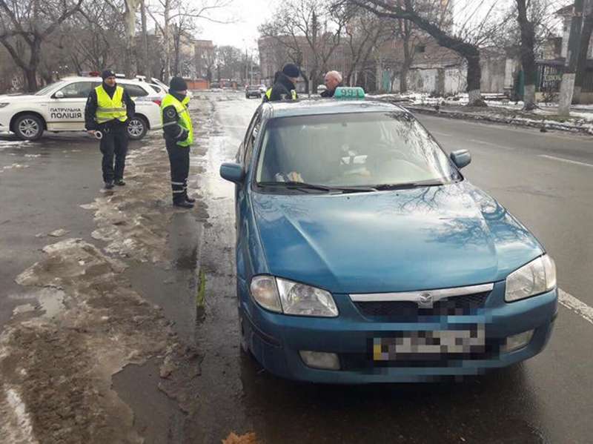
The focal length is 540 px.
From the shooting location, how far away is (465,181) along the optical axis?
4051 mm

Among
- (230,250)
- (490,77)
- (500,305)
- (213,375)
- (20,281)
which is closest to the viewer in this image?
(500,305)

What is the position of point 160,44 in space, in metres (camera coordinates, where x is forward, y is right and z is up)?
(48.88, -12.33, 16.06)

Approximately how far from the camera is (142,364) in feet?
11.1

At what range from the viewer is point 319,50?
6812cm

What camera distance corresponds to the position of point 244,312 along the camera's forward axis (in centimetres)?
299

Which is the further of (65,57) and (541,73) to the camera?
(65,57)

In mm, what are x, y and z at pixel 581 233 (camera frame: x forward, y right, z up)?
(5980, 3161, -123)

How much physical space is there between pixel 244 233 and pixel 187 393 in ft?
3.32

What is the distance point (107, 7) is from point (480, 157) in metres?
36.1

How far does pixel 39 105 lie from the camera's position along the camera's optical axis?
14250mm

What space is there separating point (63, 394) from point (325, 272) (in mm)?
1652

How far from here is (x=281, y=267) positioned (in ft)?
9.22

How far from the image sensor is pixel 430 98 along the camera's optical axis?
45500 mm

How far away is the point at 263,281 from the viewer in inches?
111

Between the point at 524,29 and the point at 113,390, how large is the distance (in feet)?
88.0

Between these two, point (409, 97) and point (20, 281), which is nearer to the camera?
point (20, 281)

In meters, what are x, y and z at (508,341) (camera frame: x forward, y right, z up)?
(2.73, 1.07, -0.60)

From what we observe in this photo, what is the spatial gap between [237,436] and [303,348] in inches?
21.5

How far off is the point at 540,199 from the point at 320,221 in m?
5.57

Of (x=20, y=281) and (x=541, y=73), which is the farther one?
(x=541, y=73)

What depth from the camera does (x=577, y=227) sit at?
623 cm

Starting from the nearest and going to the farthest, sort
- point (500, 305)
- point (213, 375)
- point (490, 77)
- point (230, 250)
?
point (500, 305), point (213, 375), point (230, 250), point (490, 77)
